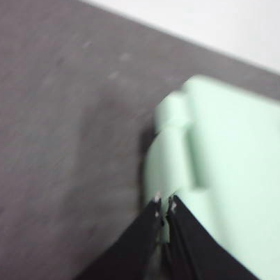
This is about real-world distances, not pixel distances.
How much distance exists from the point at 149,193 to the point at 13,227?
0.11 meters

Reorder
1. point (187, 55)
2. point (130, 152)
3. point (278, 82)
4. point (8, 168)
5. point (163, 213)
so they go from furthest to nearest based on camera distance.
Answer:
point (278, 82) → point (187, 55) → point (130, 152) → point (8, 168) → point (163, 213)

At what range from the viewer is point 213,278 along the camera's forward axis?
70mm

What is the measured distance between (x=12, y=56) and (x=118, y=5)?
322 millimetres

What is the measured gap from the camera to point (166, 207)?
0.770ft

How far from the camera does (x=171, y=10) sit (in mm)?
669

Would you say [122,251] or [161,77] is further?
[161,77]

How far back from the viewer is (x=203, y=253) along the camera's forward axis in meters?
0.08

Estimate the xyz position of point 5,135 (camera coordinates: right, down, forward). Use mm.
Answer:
(-127, -5, 313)

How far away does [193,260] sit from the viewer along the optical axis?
0.253 feet

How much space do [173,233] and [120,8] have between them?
0.64m

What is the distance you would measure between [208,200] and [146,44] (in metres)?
0.45

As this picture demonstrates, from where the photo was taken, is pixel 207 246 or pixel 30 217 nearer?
pixel 207 246

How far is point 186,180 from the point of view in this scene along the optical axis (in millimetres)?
240

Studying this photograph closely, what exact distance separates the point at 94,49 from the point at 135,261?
475 mm

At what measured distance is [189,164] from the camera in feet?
0.86

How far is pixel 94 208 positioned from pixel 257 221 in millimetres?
140

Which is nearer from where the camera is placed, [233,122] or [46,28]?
[233,122]

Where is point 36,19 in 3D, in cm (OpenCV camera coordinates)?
(-16.6, -19.5, 52.1)

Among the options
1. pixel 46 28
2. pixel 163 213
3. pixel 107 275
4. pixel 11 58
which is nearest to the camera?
pixel 107 275

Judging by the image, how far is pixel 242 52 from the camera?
0.74 m

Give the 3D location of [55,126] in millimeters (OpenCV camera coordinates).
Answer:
(-89, -15, 347)

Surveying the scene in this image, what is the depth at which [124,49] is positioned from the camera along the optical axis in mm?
557
